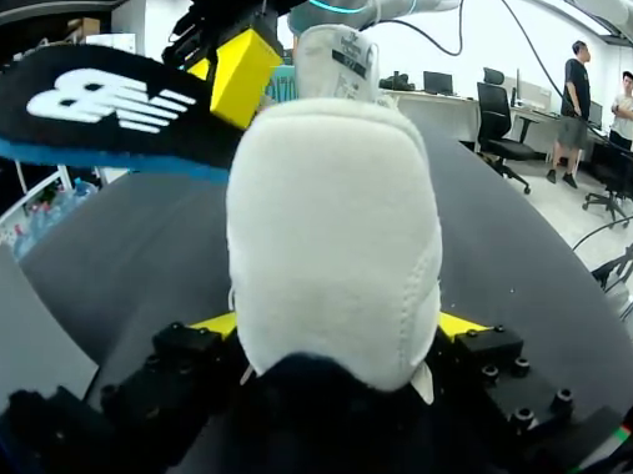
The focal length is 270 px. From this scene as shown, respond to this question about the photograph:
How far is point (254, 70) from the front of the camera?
9.1 cm

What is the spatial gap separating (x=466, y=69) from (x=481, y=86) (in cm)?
81.8

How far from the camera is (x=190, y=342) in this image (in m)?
0.067

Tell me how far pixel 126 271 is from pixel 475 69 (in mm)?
3459

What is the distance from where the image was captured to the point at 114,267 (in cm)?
19.2

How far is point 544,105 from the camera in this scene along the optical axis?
81.04 inches

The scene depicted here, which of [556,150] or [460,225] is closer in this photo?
[460,225]

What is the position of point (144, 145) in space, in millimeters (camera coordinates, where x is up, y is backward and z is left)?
(28, -67, 55)

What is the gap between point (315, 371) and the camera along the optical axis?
0.059 m

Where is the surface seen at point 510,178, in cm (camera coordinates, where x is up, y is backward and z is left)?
(55.5, -206.3, -192.7)

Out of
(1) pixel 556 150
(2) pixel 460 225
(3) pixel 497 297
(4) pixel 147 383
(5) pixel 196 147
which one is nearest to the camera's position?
(4) pixel 147 383

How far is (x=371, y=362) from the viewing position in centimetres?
5.9

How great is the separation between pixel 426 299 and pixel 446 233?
17.8cm

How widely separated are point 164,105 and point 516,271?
9.57 inches

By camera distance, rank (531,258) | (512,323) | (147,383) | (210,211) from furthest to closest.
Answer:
(210,211)
(531,258)
(512,323)
(147,383)

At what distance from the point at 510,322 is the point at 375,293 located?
13.9cm

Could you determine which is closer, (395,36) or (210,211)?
(210,211)

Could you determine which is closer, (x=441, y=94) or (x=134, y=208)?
(x=134, y=208)

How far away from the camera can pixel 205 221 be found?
25.3 centimetres

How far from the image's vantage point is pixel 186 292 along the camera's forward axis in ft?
0.564

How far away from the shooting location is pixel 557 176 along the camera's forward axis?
2.280m

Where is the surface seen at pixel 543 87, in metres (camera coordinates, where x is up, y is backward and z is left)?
(1.855, -1.965, -2.860)

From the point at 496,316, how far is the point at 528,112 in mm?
3182
